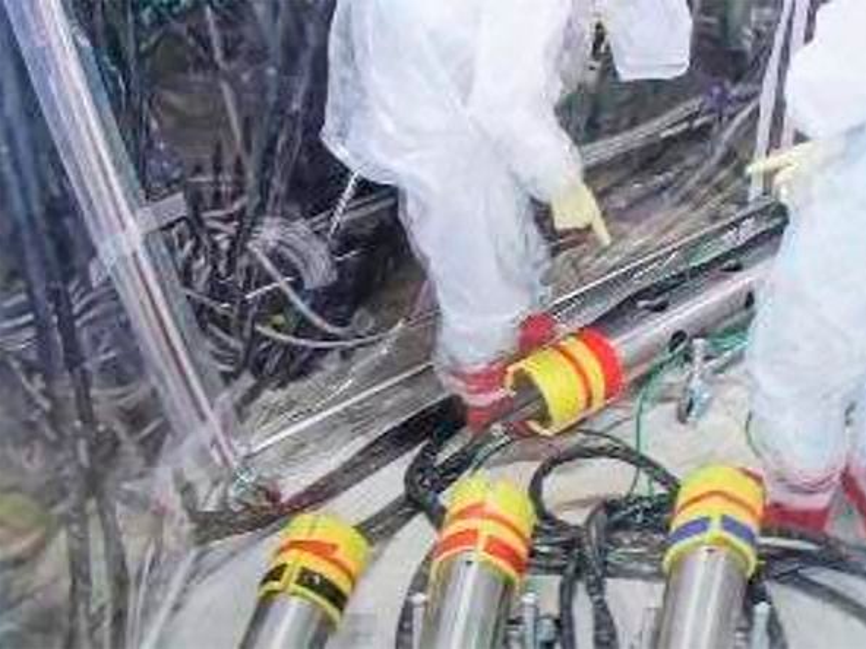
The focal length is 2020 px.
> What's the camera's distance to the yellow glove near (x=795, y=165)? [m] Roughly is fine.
around 4.40 metres
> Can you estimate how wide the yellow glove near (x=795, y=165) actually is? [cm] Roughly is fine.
around 10 centimetres
